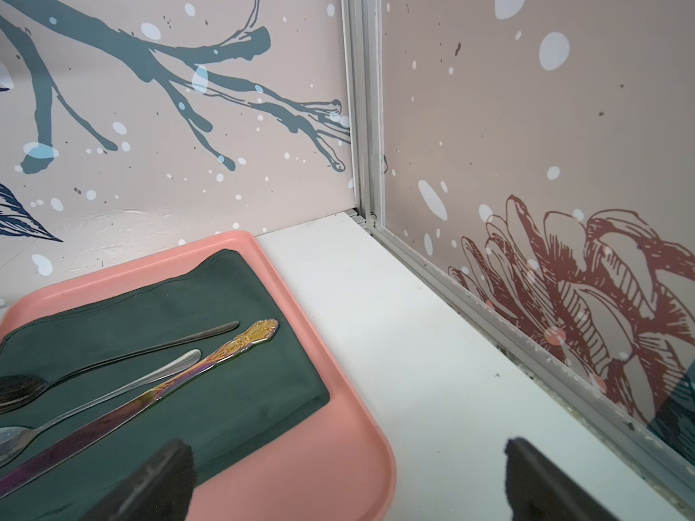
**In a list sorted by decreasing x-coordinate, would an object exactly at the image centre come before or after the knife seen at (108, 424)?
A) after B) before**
B

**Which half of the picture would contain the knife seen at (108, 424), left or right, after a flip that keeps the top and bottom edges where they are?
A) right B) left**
A

